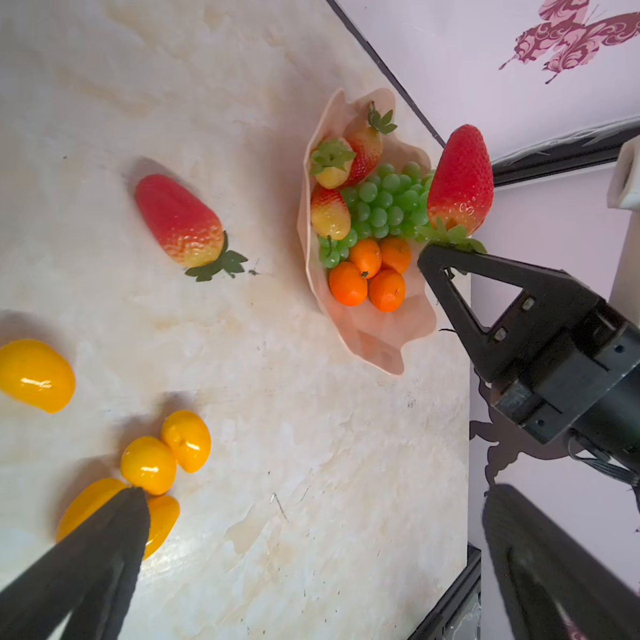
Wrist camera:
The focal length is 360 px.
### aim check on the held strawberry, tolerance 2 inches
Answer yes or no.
No

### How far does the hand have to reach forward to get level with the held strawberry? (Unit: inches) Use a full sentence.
The gripper's remaining advance to be level with the held strawberry is 5.6 inches.

